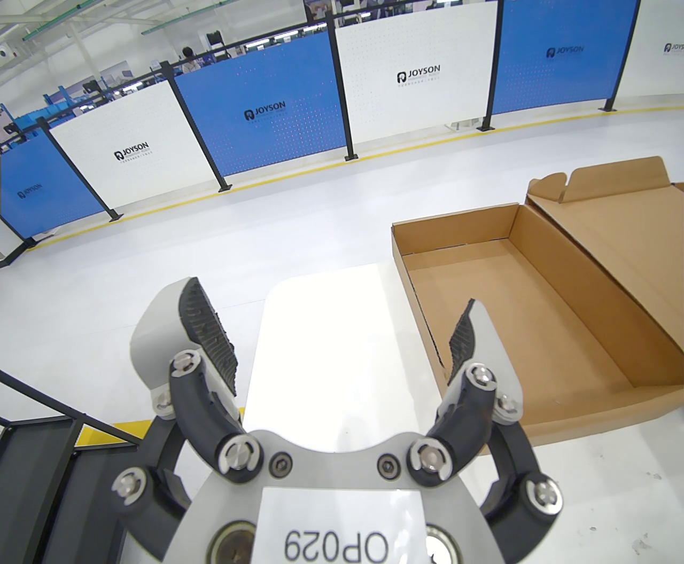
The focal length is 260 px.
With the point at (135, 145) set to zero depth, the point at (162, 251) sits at -1.1 ft.
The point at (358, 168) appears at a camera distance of 7.7 ft.
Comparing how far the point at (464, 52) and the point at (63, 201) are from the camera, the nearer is the point at (464, 52).
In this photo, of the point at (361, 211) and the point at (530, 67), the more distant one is the point at (530, 67).
